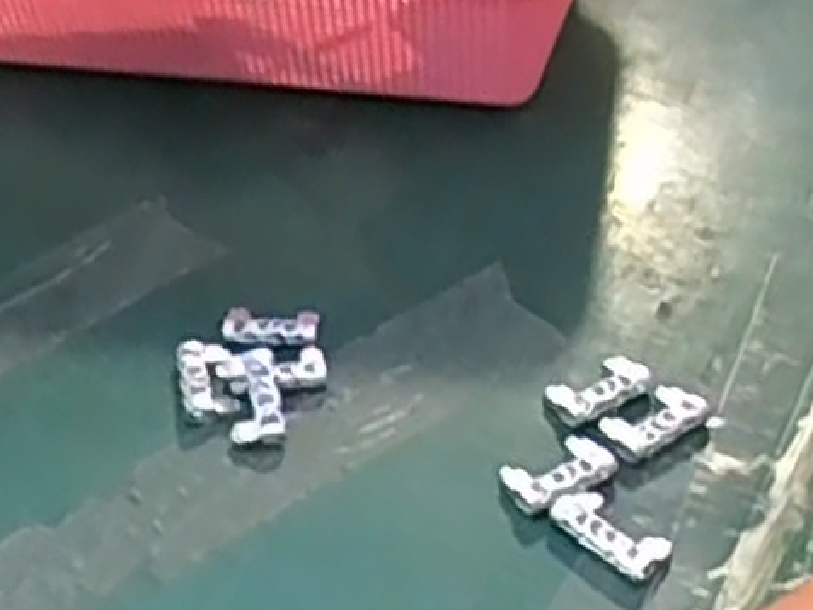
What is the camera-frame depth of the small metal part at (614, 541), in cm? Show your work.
Edges: (558, 498), (661, 568)
Real size across the line of sight ≈ 3.4 cm
Size in the image = sqrt((661 - 558)^2 + (568 - 498)^2) = 125 px
Focal length ≈ 1320 px
Distance from the camera = focal length * real size / size in the image = 1320 * 3.4 / 125 = 35.9 cm
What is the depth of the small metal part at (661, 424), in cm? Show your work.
Edges: (612, 450), (702, 396)
Real size across the line of sight ≈ 3.0 cm
Size in the image = sqrt((702 - 612)^2 + (450 - 396)^2) = 105 px
Distance from the camera = focal length * real size / size in the image = 1320 * 3.0 / 105 = 37.7 cm
